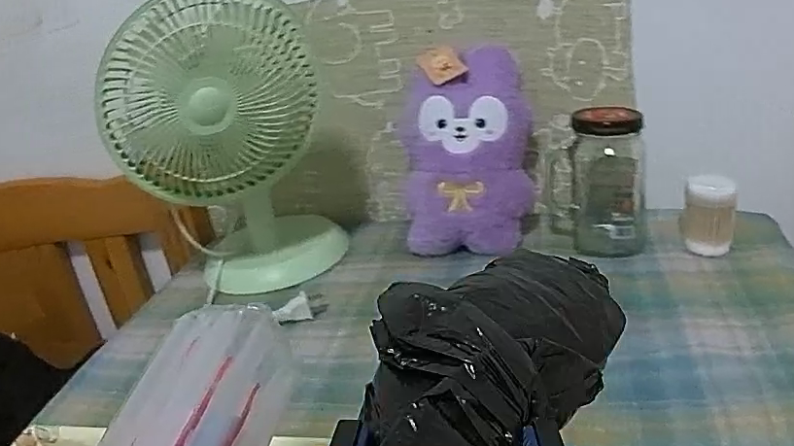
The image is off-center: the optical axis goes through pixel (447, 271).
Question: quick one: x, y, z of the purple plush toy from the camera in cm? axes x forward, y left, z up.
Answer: [59.3, -1.7, 16.0]

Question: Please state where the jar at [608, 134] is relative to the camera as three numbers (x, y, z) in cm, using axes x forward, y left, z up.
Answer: [53.6, -15.3, 14.4]

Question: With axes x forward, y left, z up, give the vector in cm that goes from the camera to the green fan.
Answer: [47.1, 20.5, 17.5]

